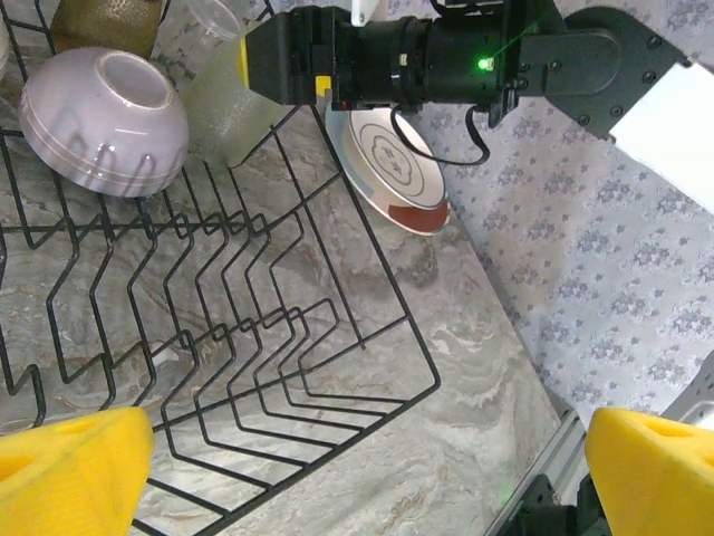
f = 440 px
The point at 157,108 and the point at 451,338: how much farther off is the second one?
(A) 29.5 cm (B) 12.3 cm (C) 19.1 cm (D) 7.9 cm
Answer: (A)
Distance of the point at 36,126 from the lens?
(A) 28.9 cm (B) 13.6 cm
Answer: (A)
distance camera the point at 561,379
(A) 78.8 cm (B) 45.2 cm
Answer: (A)
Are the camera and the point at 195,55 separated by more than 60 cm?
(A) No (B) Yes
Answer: (A)
